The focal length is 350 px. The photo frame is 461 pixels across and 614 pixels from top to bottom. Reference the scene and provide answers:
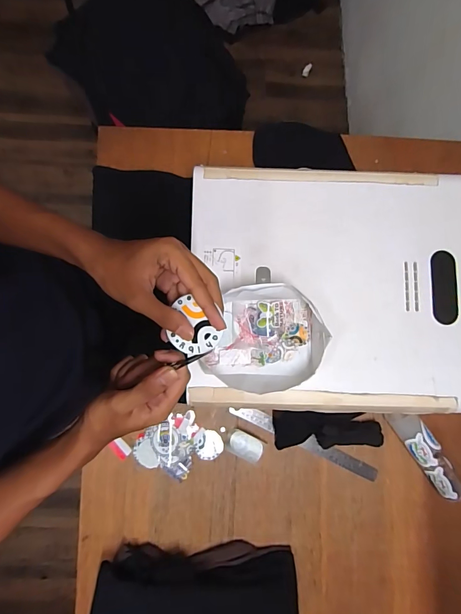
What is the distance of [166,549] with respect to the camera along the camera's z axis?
0.70 m

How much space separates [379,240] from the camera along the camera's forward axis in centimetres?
60.0

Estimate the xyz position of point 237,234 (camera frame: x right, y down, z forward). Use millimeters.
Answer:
(10, -125, 581)

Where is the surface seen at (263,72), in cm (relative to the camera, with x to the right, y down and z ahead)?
(15.3, -113.7, 162.8)

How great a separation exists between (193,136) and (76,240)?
51.0 cm

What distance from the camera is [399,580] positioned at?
0.74 m

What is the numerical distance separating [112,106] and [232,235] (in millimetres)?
730

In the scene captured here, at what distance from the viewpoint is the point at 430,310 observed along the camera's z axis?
602 millimetres

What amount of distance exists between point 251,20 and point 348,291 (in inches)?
66.96

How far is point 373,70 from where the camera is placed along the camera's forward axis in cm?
156.0

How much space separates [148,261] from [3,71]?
1.78m

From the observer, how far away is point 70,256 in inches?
13.50

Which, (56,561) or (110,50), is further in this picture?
(56,561)

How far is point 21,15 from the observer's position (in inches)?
56.39

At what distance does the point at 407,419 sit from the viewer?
2.380ft

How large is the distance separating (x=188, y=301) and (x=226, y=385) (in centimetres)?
24.9

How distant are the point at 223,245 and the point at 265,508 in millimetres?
522

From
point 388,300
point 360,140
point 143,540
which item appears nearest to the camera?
point 388,300

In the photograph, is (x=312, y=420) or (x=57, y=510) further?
(x=57, y=510)

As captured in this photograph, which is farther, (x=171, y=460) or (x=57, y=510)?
(x=57, y=510)

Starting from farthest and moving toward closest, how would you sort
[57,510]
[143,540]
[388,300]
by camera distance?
[57,510] → [143,540] → [388,300]

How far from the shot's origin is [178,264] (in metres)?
0.32

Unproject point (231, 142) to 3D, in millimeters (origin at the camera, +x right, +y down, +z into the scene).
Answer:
(0, -367, 752)
